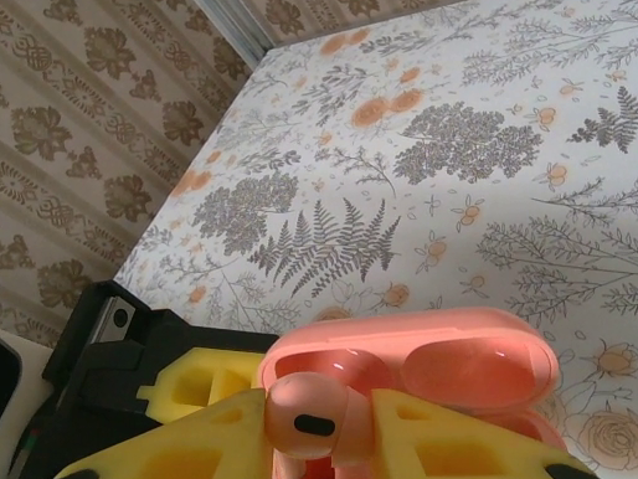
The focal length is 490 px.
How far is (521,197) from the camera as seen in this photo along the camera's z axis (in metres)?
0.332

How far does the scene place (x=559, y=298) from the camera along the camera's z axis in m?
0.280

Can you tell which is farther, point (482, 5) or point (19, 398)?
point (482, 5)

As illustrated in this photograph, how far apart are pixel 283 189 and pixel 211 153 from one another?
0.624ft

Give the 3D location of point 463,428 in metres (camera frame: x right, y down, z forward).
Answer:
(0.022, 0.029, 0.074)

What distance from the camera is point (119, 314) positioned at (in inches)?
6.19

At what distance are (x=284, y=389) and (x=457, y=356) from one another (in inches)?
1.47

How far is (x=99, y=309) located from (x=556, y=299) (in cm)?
24.4

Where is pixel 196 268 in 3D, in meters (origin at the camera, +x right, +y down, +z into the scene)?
(-0.128, 0.030, 0.508)

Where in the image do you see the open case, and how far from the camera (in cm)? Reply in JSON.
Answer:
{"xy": [459, 360], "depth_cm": 10.0}

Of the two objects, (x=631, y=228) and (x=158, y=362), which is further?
(x=631, y=228)

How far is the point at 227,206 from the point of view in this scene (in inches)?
21.41

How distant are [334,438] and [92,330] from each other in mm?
98

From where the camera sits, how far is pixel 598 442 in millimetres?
232

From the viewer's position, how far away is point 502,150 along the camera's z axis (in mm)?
366

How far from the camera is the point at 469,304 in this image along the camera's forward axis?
31.1cm

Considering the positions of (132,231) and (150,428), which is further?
(132,231)

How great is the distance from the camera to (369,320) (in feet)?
0.340
